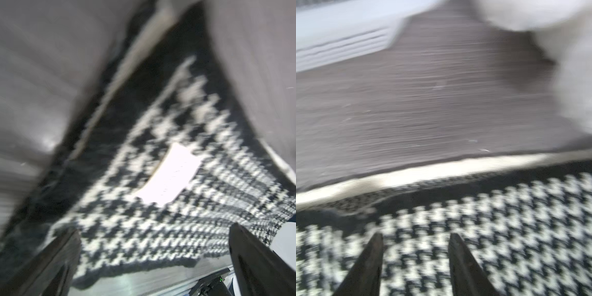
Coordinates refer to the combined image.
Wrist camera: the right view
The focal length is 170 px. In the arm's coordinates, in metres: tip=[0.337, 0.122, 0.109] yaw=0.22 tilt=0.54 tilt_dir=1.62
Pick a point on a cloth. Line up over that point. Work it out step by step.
Cloth: pixel (529, 227)
Spot straight below the gripper: (414, 197)
Gap right in the picture ≈ 0.136 m
Gap up in the picture ≈ -0.035 m
Picture right, in the arm's axes = (cos(yaw), sin(yaw)) = (cos(0.22), sin(0.22)) = (0.976, 0.218)
Picture up, in the arm's axes = (-sin(yaw), cos(yaw)) = (-0.218, 0.976)
Move = gap right · picture right + gap up · picture up = 0.136 · (0.976, 0.218) + (-0.035) · (-0.218, 0.976) = (0.140, -0.005) m
Target = tip + move = (0.337, 0.122) + (0.140, -0.005) = (0.477, 0.117) m
Length of the move = √(0.140² + (-0.005)²) = 0.140 m
Lined up to begin with (within 0.02 m)? 0.140 ≥ 0.02, so no
